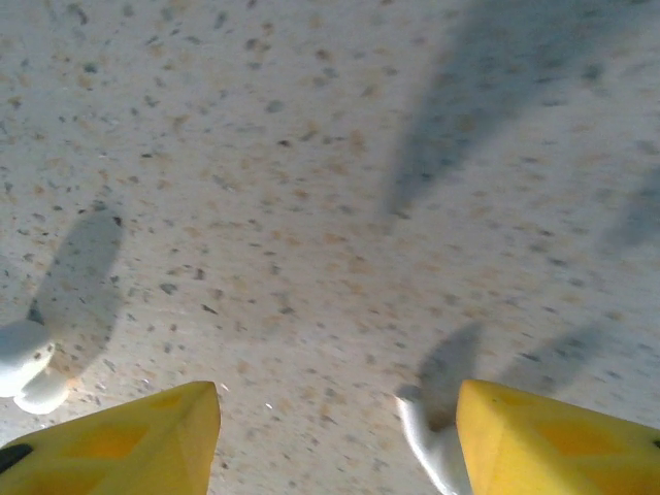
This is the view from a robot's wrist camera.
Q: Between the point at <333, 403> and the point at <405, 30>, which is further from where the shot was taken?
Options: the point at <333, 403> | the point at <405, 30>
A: the point at <333, 403>
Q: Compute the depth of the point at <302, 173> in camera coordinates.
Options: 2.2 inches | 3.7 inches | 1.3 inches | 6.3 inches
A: 3.7 inches
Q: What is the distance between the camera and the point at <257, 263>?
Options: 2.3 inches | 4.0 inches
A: 4.0 inches
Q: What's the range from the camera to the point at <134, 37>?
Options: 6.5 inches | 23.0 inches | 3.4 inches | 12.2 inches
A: 3.4 inches
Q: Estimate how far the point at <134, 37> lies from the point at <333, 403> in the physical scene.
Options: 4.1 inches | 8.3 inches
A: 4.1 inches
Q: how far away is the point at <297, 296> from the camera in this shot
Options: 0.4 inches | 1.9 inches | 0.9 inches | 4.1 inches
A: 4.1 inches
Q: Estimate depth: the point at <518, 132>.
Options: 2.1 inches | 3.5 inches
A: 3.5 inches
